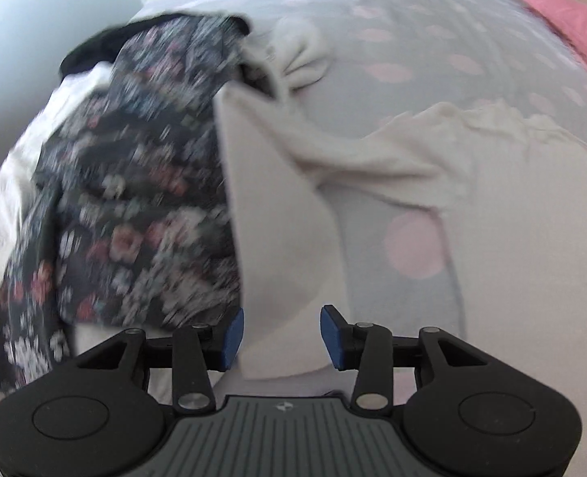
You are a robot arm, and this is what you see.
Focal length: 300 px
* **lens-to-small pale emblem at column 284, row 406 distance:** 0.059m.
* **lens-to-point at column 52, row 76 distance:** 1.060m.
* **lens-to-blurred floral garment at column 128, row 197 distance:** 0.173m.
